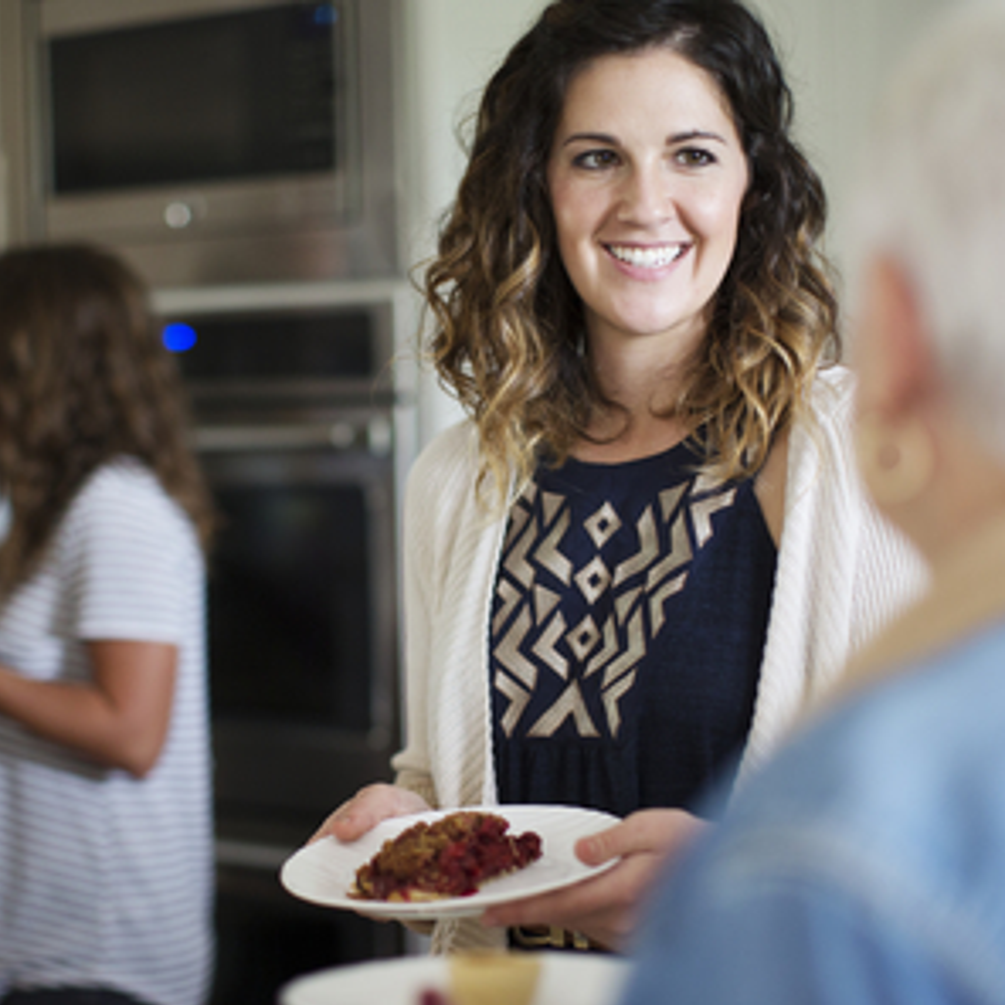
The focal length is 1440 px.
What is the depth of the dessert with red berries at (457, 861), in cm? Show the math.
Opposite edges: (357, 868), (541, 852)
True size ≈ 14.2 cm
Apparent size = √((541 - 357)² + (868 - 852)²) = 185 px
Depth = focal length · true size / apparent size = 1440 · 14.2 / 185 = 110.5 cm
